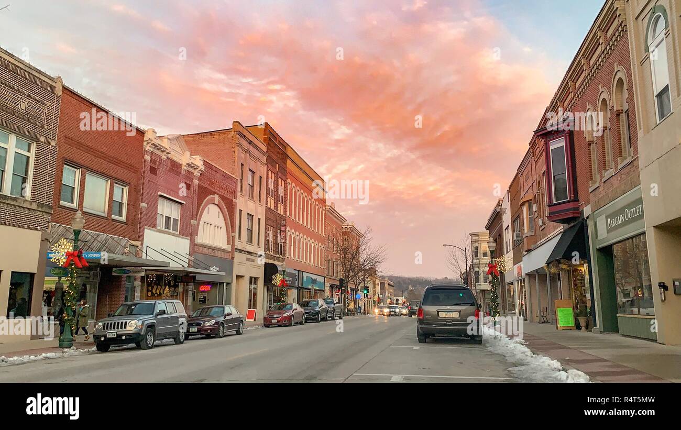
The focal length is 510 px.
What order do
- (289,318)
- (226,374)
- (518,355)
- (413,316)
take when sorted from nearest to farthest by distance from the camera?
(226,374)
(518,355)
(289,318)
(413,316)

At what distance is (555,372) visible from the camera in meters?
9.99

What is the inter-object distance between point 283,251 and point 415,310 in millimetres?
13271

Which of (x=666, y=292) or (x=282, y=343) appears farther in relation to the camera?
(x=282, y=343)

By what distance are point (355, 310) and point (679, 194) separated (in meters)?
59.9

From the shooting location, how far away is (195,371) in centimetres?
1078

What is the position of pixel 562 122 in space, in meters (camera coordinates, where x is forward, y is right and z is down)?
(22.83, 9.84, -4.11)

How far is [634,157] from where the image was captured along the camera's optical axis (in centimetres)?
1559

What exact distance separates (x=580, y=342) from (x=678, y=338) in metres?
2.77

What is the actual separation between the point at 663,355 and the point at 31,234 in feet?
67.6

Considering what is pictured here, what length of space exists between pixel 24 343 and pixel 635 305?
2048 centimetres

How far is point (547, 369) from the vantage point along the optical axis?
10500 mm

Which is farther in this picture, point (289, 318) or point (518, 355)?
point (289, 318)

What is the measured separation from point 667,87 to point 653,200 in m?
3.02

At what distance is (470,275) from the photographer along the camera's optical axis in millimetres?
73375

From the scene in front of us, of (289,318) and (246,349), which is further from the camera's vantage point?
(289,318)

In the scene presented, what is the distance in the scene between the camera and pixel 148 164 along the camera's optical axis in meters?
27.2

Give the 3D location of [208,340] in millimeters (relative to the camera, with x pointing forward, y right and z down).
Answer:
(21219, -5451, 5160)

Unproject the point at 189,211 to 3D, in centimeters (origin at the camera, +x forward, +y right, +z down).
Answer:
(3175, -929, -19)

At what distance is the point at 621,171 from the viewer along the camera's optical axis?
16.8 m

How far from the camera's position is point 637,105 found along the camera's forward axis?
14992mm

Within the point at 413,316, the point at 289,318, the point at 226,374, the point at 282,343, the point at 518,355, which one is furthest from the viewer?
the point at 413,316

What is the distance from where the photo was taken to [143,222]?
26.7 metres
